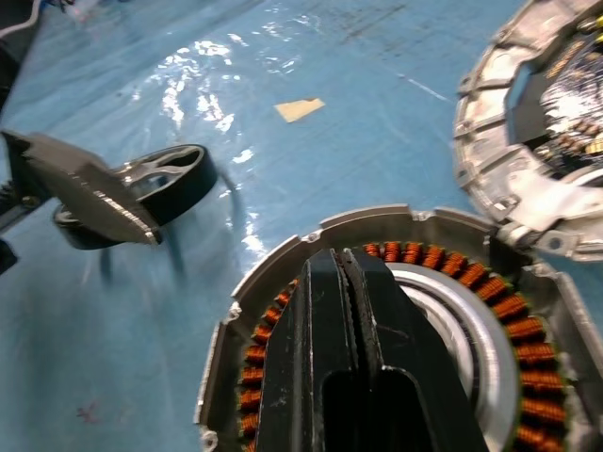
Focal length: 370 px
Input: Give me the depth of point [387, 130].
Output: 19.4 centimetres
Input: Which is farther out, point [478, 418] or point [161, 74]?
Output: point [161, 74]
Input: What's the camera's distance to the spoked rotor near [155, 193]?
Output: 16.6 centimetres
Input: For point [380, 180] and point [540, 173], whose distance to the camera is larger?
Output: point [380, 180]
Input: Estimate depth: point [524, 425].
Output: 8.3 centimetres
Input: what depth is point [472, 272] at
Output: 10.3 centimetres
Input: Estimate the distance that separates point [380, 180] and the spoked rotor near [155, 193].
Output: 10.2 centimetres
